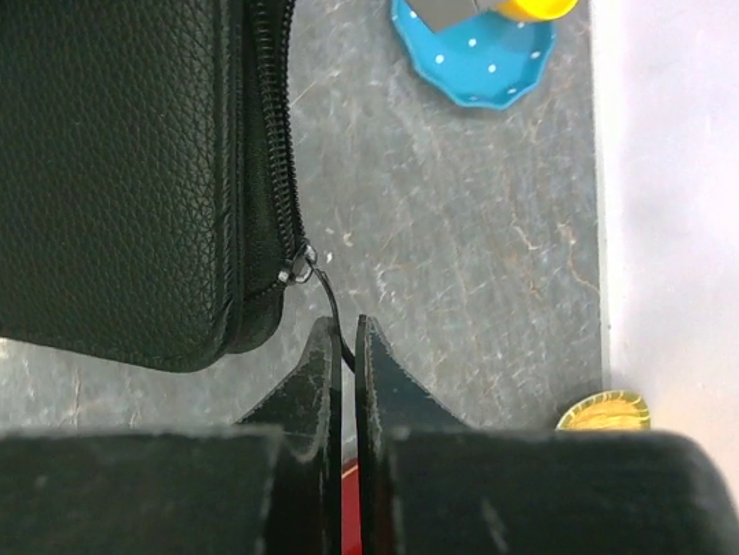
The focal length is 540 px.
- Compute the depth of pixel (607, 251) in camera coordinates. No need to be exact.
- That's 65 cm.
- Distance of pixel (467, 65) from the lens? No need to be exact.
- Approximately 52 cm.
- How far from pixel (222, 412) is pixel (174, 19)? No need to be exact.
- It's about 39 cm.
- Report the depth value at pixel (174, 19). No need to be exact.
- I'd say 10 cm.
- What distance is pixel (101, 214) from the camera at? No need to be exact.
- Depth: 11 cm.
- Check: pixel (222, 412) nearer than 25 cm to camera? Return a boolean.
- False
